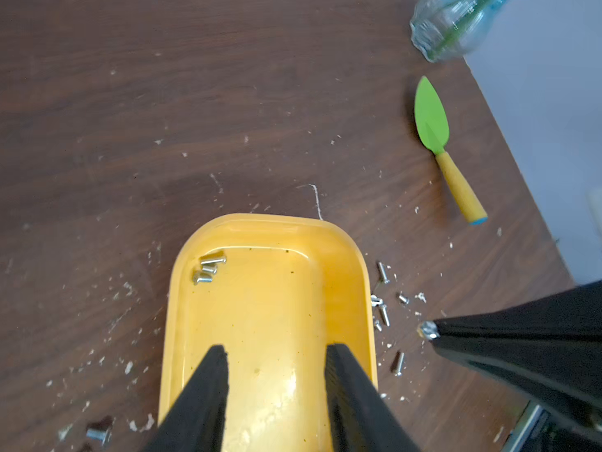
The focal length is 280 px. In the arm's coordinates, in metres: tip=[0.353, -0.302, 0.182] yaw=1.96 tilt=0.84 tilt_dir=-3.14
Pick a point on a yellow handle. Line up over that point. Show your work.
Yellow handle: pixel (461, 187)
Going straight down, the gripper lands at: (199, 317)
Offset right in the picture ≈ 0.341 m
Offset up in the picture ≈ 0.148 m
Picture right, in the arm's axes = (cos(yaw), sin(yaw)) = (cos(1.96), sin(1.96)) = (-0.379, 0.925)
Picture up, in the arm's axes = (-sin(yaw), cos(yaw)) = (-0.925, -0.379)
Move = offset right · picture right + offset up · picture up = 0.341 · (-0.379, 0.925) + 0.148 · (-0.925, -0.379) = (-0.266, 0.259) m
Target = tip + move = (0.353, -0.302) + (-0.266, 0.259) = (0.087, -0.043) m
Length of the move = √((-0.266)² + 0.259²) = 0.371 m
Already lined up (within 0.02 m)? 0.371 ≥ 0.02, so no
